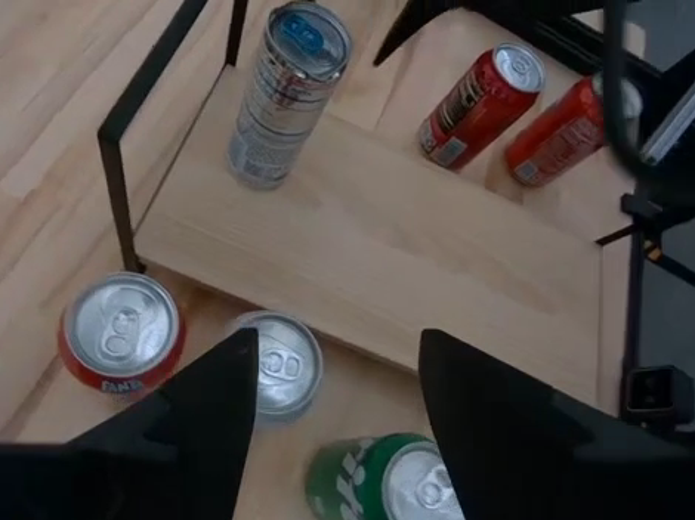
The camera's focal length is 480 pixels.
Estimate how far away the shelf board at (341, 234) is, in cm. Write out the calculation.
True size ≈ 40.2 cm
Edge pixels: (178, 158), (597, 355)
Size in pixels = √((597 - 178)² + (355 - 158)²) = 463 px
Depth = focal length · true size / size in pixels = 480 · 40.2 / 463 = 41.7 cm
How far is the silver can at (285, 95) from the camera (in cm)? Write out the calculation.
True size ≈ 4.8 cm
Edge pixels: (250, 84), (323, 108)
Size in pixels = √((323 - 250)² + (108 - 84)²) = 77 px
Depth = focal length · true size / size in pixels = 480 · 4.8 / 77 = 29.9 cm
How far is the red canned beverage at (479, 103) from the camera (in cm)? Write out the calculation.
True size ≈ 6.2 cm
Edge pixels: (458, 82), (505, 129)
Size in pixels = √((505 - 458)² + (129 - 82)²) = 66 px
Depth = focal length · true size / size in pixels = 480 · 6.2 / 66 = 45.1 cm
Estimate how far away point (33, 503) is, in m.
0.035
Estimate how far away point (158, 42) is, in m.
0.237
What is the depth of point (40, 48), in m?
0.423
